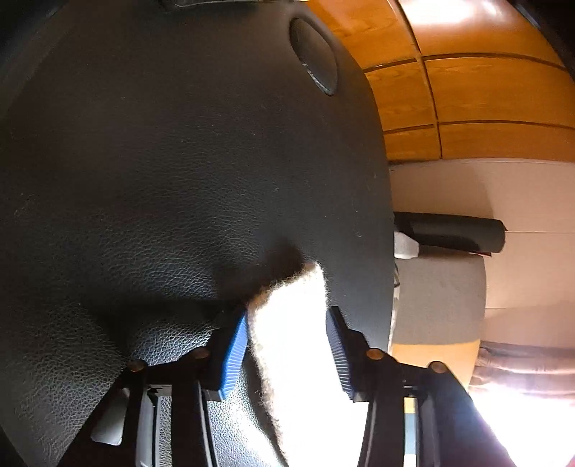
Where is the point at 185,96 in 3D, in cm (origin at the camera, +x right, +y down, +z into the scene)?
(-5.6, -8.6, 9.1)

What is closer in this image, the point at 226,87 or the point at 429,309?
the point at 226,87

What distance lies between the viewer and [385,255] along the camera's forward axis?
1.131 ft

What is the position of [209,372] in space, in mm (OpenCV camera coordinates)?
(-27, 43, 66)

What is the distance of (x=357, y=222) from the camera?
0.26m

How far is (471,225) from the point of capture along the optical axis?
2.368ft

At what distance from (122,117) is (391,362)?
15.5cm

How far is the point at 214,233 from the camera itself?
4.40 inches

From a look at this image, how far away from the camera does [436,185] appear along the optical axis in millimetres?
958

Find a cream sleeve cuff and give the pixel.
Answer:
(291, 323)

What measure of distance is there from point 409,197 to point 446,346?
30.60 inches

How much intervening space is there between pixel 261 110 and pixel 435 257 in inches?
35.55

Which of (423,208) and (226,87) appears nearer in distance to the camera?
(226,87)

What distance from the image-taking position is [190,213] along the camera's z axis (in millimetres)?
100

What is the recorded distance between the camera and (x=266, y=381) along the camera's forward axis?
13.3cm

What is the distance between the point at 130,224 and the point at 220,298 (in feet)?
0.20

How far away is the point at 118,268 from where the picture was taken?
72 millimetres

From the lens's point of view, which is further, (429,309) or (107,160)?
(429,309)
